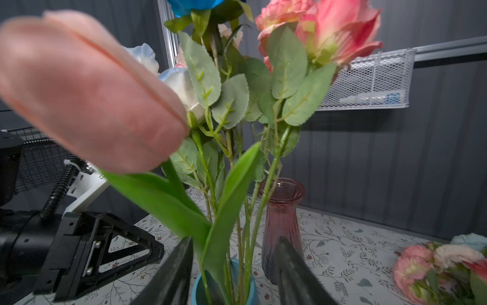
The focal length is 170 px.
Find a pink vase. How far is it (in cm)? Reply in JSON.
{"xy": [281, 220], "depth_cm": 35.8}
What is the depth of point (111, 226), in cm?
17.6
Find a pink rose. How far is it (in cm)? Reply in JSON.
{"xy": [337, 29], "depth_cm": 13.9}
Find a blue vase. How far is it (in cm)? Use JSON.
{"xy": [200, 294], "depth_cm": 20.0}
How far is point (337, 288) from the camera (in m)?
0.378
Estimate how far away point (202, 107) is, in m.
0.167
